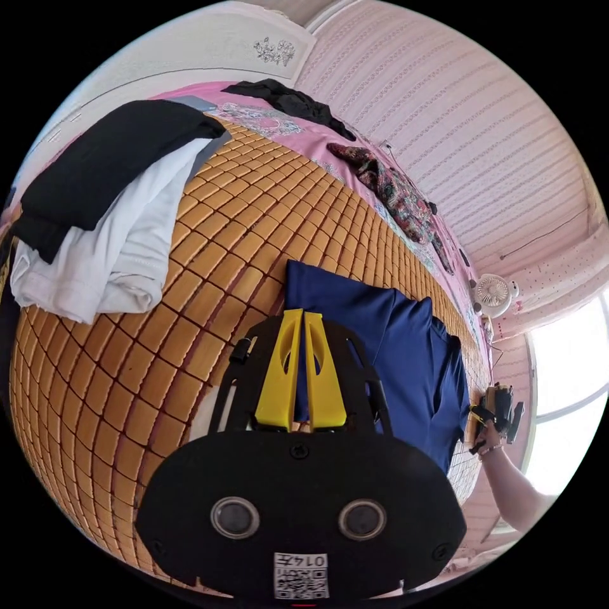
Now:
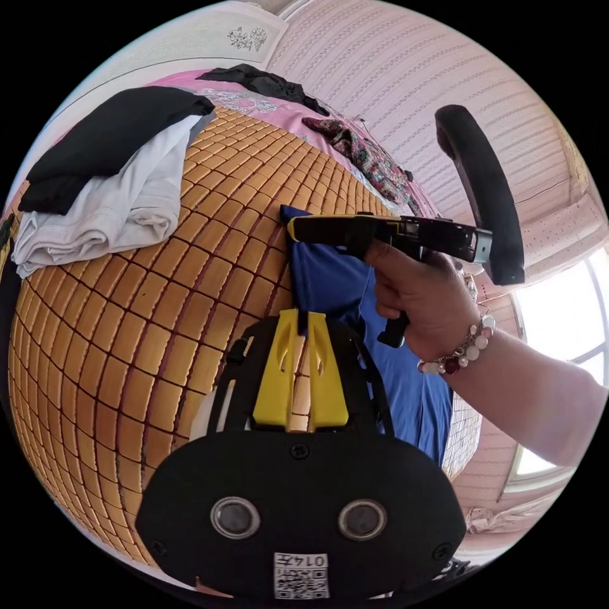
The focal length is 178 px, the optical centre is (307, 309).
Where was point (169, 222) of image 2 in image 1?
[151, 297]
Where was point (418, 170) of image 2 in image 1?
[442, 201]
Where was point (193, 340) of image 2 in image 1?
[182, 423]
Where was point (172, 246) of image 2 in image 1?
[160, 313]
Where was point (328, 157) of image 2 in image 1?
[352, 192]
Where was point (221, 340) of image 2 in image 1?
hidden
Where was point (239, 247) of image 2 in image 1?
[235, 320]
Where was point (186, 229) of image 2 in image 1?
[177, 294]
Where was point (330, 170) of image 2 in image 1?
[352, 209]
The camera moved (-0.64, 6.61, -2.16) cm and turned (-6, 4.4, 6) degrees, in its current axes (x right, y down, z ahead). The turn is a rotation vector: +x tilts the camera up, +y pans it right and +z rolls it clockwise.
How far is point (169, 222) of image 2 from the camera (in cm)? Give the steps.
Match in image 1: (151, 297)
Lens distortion: too large to triangulate
Estimated depth: about 11.3 cm
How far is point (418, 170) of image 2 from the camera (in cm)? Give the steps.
Match in image 1: (442, 201)
Lens distortion: too large to triangulate
Estimated depth: about 104.5 cm
